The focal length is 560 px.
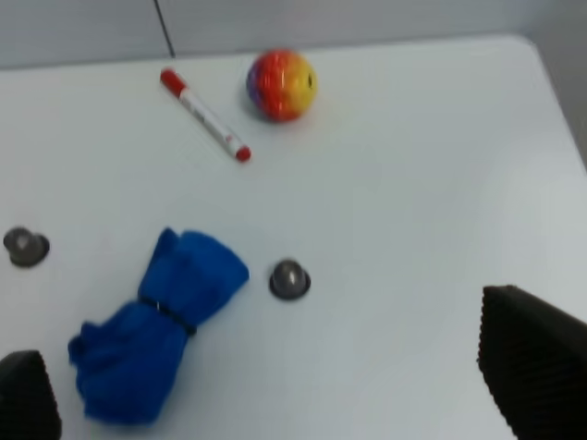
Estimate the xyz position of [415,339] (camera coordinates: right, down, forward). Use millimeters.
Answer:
(101, 99, 468)

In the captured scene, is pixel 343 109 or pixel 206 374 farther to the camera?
pixel 343 109

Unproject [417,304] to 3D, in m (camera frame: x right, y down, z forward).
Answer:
(0.107, 0.073, 0.486)

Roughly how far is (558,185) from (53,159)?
1.646 ft

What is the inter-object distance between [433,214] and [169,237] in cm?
24.7

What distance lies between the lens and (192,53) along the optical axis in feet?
2.115

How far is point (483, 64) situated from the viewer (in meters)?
0.654

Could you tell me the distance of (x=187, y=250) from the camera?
46.0 cm

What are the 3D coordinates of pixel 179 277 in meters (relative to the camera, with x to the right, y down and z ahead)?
(-0.090, 0.046, 0.448)

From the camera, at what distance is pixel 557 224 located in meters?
0.533

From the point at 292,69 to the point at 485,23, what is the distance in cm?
24.8

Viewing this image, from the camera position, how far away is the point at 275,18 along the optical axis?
0.606 m

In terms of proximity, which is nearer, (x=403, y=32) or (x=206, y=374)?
(x=206, y=374)

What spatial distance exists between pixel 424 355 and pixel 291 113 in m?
0.263

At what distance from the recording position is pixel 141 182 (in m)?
0.558

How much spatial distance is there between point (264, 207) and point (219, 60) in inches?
8.25

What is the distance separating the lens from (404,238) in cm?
52.4

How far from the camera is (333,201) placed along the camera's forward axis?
547 mm

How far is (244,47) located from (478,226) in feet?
1.052

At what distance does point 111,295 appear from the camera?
481 mm
